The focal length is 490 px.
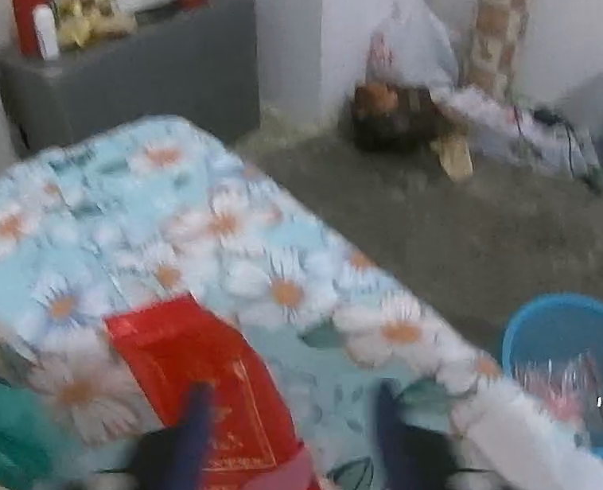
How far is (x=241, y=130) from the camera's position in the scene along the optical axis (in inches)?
51.79

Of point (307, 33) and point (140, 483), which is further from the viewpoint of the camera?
point (307, 33)

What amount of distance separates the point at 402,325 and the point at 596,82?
1425 mm

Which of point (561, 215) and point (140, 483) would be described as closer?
point (140, 483)

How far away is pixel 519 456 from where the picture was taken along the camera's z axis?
0.709ft

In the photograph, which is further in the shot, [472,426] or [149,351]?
[472,426]

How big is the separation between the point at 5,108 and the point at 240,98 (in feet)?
1.97

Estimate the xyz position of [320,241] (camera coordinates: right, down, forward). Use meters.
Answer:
(0.013, -0.003, 0.334)

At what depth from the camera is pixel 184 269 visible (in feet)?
1.02

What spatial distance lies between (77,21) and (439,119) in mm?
907

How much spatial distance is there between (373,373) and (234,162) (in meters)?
0.22

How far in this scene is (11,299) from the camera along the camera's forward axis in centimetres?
27.5

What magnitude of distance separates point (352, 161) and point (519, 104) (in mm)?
576

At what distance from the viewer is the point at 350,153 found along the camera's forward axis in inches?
51.20

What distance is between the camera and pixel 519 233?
1080mm

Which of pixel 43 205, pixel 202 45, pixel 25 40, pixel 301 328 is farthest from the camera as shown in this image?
pixel 202 45

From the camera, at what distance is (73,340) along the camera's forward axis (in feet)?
0.84

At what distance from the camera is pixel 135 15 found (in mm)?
944

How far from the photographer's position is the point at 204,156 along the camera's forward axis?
16.13 inches

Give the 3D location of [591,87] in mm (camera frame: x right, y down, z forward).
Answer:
(908, -506, 1290)

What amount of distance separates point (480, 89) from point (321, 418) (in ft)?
4.49

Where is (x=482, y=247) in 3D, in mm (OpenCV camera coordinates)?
(403, 2, 1043)

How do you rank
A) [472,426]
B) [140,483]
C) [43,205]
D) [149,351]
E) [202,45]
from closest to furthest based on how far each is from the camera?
[140,483]
[149,351]
[472,426]
[43,205]
[202,45]
